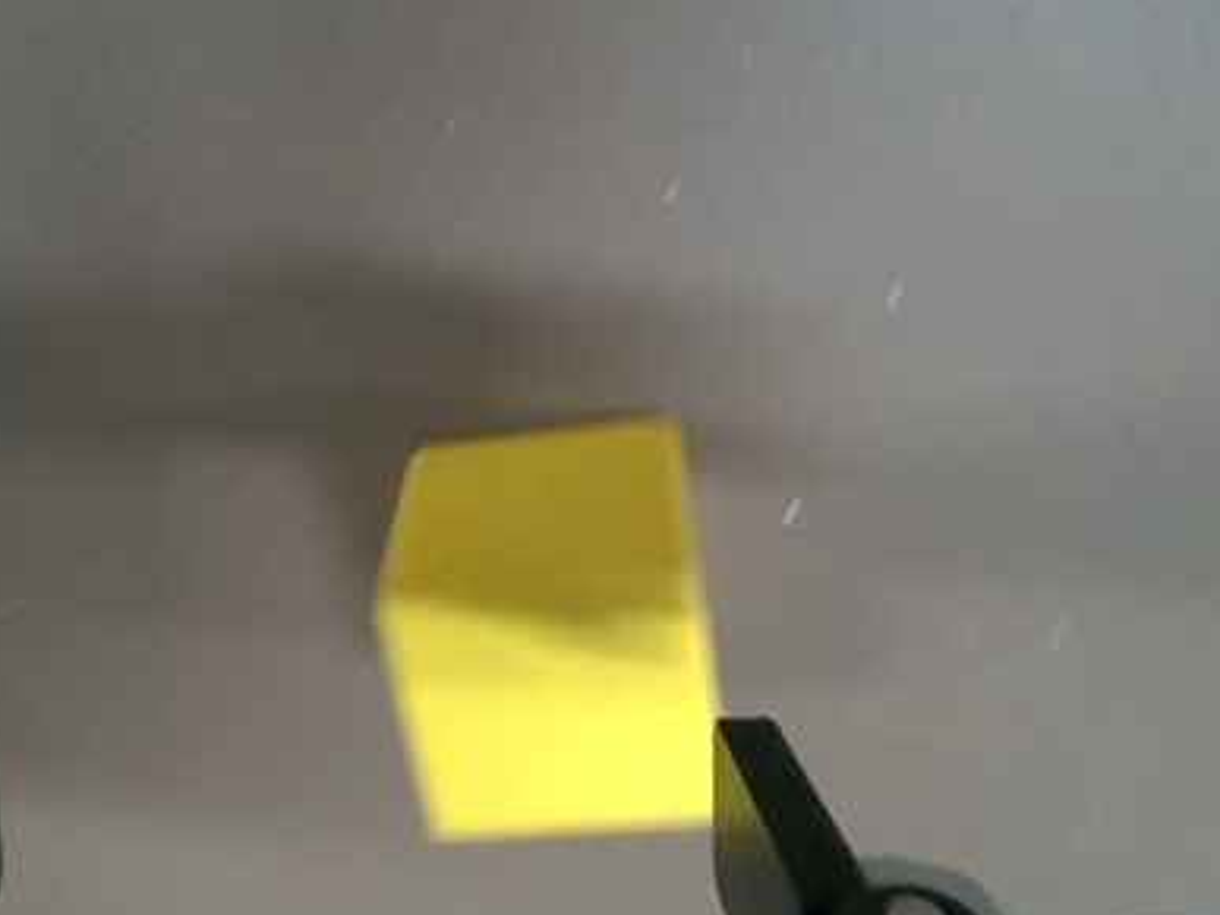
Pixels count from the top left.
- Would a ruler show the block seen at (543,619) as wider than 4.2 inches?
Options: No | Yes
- No
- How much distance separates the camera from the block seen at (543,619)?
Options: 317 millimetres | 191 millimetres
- 191 millimetres
